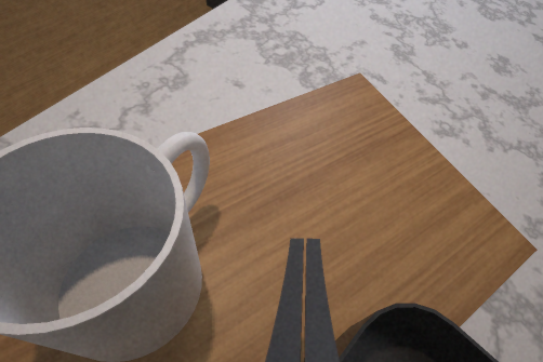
how far to strafe and how far to raise or lower to aim at the surface at (138, 199)
In inches, please.
=> left: 3.8 in, up: 0.1 in
What left-right shift would put the TCP in line with the surface at (79, 359)? In inches, please.
=> left: 4.9 in
How far does the hand have to reach forward to get level with the surface at (79, 359)? In inches, please.
=> 0.5 in
Determine the vertical component, in the gripper camera image, of the surface at (79, 359)'s offset from the gripper's pointing line. In inches, please.
=> down: 3.0 in
Is the mug at (98, 241) within 2 in of the gripper's line of approach? (yes/no)
=> no
Euclidean distance, fingertips → the surface at (63, 225)? In inches, please.
=> 5.4 in
